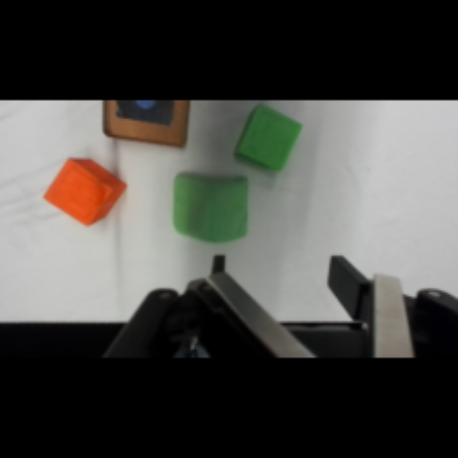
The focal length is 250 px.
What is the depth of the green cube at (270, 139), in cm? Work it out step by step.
Physical size ≈ 5.6 cm
Endpoints: (246, 128), (290, 149)
Apparent size = √((290 - 246)² + (149 - 128)²) = 49 px
Depth = focal length × physical size / apparent size = 250 × 5.6 / 49 = 28.6 cm
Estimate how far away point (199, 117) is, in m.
0.312
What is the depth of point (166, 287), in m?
0.366
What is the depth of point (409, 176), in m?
0.360
